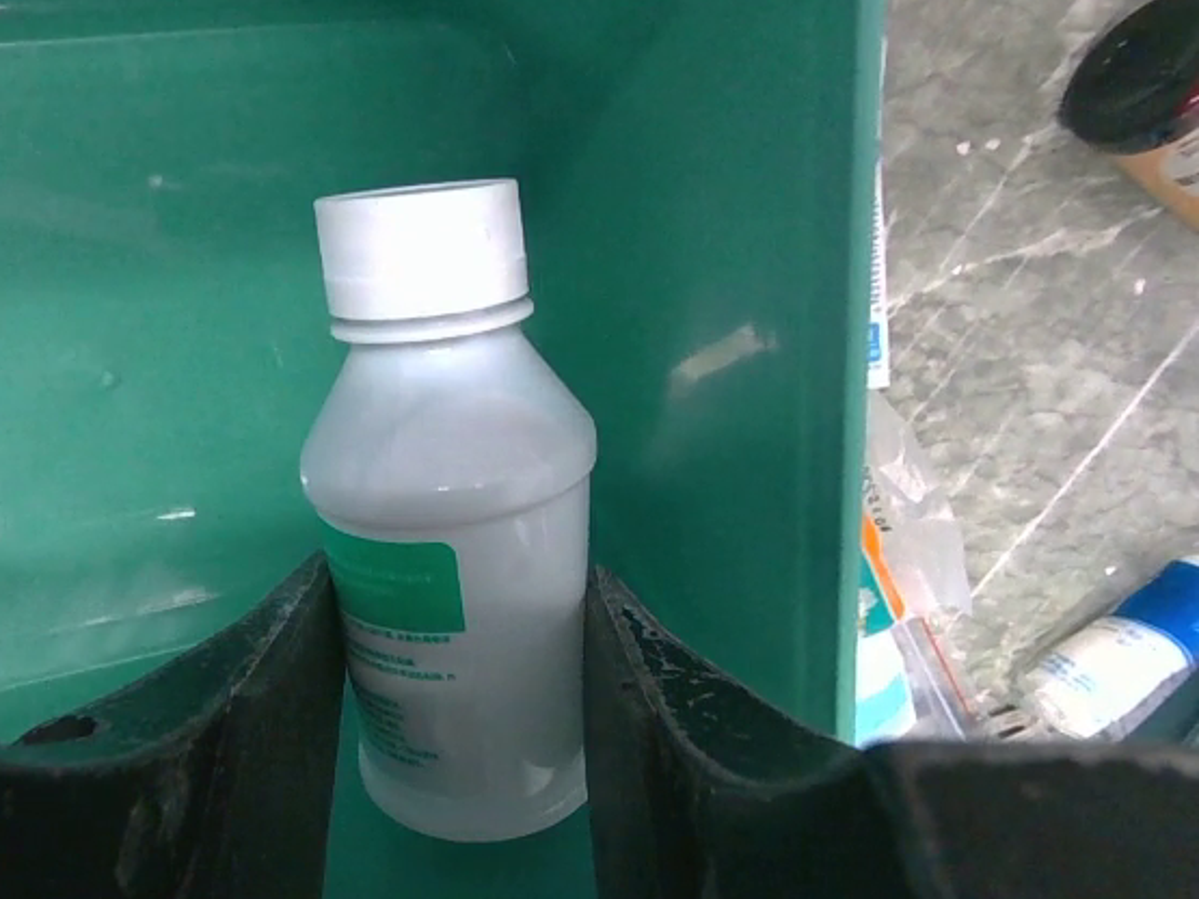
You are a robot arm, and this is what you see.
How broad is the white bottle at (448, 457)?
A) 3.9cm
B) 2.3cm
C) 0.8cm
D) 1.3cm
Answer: A
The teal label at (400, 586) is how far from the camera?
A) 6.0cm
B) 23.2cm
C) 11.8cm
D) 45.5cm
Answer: C
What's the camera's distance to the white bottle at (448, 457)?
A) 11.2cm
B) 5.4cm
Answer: A
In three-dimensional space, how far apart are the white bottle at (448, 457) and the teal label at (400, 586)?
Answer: 2.0cm
